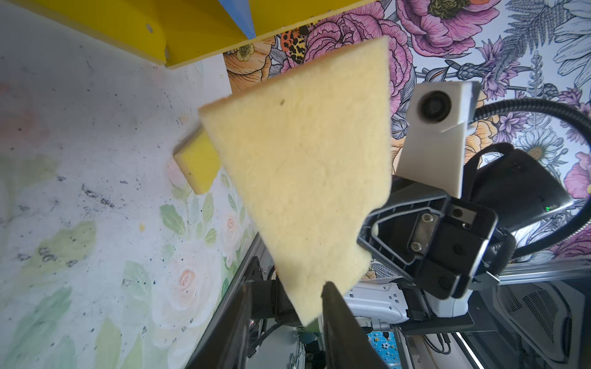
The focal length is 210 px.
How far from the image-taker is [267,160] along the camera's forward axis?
0.228 ft

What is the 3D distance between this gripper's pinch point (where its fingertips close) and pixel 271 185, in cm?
5.3

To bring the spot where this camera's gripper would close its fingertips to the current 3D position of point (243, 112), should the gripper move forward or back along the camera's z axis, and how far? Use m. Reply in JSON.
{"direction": "back", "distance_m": 0.034}

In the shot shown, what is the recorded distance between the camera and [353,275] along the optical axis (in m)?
0.129

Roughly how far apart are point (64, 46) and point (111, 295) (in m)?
0.212

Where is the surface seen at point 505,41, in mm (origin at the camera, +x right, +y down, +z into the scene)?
(554, -323, 528)

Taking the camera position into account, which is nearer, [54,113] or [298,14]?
[54,113]

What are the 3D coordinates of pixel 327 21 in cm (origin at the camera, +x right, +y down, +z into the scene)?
(11.0, -39.9, 56.7)

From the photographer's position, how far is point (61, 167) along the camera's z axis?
167 mm

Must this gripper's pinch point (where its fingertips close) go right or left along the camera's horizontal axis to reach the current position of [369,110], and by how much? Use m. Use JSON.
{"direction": "right", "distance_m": 0.034}

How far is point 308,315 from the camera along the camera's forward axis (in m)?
0.113

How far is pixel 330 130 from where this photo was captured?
0.258 feet

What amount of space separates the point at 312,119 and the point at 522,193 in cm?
21.3

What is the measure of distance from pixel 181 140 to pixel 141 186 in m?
0.104

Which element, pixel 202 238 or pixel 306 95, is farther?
pixel 202 238

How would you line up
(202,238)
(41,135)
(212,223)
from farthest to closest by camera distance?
(212,223) > (202,238) > (41,135)

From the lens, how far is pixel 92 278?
17.4cm

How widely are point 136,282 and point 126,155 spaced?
0.124m

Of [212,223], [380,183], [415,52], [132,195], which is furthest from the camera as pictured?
[415,52]

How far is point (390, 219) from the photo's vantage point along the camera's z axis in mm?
156

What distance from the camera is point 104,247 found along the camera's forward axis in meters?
0.187

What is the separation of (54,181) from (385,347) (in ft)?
3.700

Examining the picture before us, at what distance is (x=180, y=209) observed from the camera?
11.42 inches

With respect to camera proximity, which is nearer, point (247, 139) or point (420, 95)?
point (247, 139)

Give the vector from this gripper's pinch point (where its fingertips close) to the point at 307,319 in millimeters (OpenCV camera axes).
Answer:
(11, 22, 20)

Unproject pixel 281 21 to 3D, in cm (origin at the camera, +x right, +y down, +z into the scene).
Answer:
(-0.8, -19.4, 27.7)

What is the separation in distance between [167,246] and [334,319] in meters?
0.248
